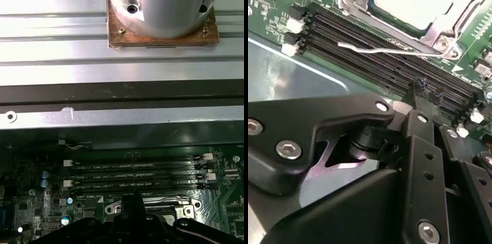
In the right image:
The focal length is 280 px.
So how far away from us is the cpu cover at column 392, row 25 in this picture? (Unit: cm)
18.3 cm or so.

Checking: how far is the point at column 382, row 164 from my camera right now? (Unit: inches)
I'd estimate 4.4 in.

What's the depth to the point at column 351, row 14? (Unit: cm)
Depth: 18.7 cm.

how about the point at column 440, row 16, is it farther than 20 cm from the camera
Nope.

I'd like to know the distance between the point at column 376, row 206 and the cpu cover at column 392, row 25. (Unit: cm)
approx 14.1 cm

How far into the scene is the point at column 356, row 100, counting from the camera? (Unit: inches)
I'd say 4.3 in.

